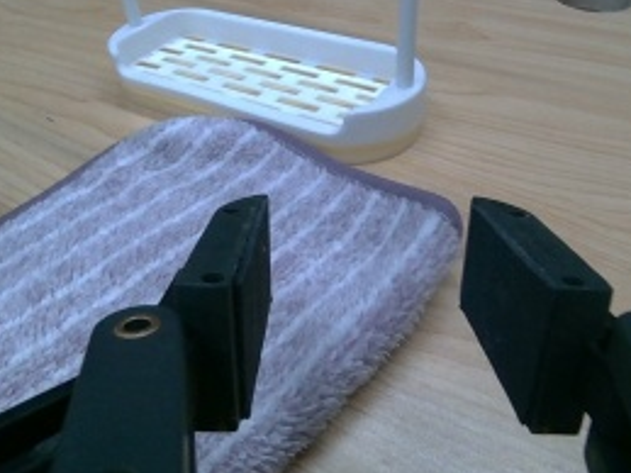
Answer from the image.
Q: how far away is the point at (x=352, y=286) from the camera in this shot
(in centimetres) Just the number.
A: 16.9
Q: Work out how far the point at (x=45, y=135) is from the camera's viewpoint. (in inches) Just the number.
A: 10.2
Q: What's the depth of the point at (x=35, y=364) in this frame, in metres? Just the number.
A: 0.158
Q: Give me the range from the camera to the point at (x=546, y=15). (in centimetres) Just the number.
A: 33.0
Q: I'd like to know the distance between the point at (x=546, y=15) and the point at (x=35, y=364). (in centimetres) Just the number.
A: 33.8
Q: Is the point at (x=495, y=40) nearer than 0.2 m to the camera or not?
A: no
